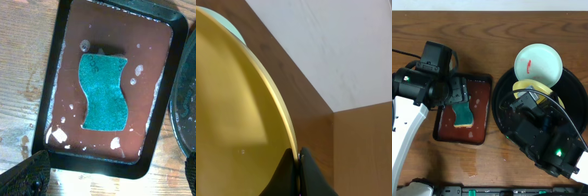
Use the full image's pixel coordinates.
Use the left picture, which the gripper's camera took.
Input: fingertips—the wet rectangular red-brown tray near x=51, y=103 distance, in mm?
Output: Around 220 millimeters, I'd say.
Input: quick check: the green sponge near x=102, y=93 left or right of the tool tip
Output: Left!
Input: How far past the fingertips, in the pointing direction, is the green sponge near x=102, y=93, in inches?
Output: Estimated 6.9 inches.
